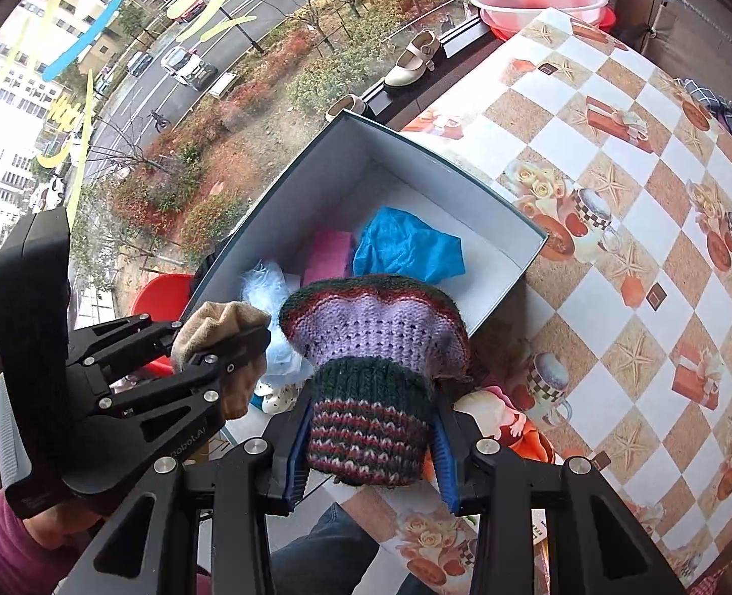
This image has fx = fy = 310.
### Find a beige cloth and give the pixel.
(x=213, y=323)

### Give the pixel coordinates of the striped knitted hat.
(x=374, y=361)

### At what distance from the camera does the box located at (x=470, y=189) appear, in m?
0.22 m

